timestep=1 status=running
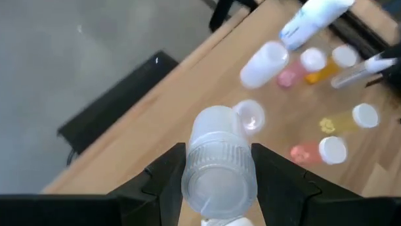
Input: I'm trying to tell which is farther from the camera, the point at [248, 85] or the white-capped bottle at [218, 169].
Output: The point at [248, 85]
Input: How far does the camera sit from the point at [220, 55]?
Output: 28.3cm
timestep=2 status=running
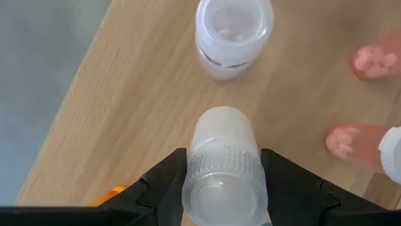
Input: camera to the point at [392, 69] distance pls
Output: 13.1cm
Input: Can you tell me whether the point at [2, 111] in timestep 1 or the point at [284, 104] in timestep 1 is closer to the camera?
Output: The point at [284, 104] in timestep 1
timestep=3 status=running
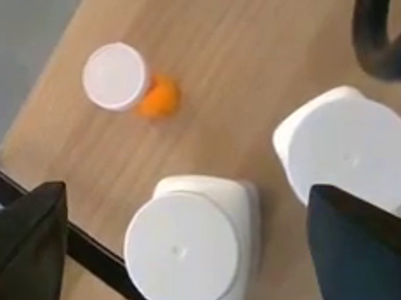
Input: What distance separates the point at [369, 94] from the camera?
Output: 25.6cm
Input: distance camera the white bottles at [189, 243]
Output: 18.5cm
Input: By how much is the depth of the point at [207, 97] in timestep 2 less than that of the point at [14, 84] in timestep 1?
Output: 97.8cm
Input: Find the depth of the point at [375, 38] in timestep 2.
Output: 14.8cm
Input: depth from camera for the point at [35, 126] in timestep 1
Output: 109.1cm
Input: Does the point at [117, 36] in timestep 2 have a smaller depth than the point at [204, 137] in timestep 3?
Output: Yes
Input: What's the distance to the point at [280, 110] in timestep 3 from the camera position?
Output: 26.3cm
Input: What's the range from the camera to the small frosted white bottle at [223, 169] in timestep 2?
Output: 8.8cm
